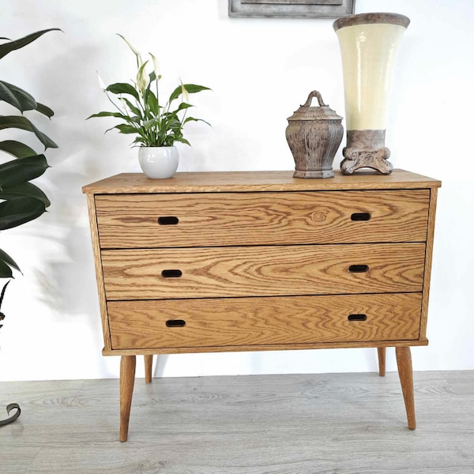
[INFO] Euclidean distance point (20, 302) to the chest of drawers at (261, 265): 0.92 metres
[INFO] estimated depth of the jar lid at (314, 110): 1.77 metres
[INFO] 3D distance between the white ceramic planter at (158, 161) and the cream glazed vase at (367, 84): 0.64 metres
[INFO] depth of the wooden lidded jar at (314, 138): 1.78 metres
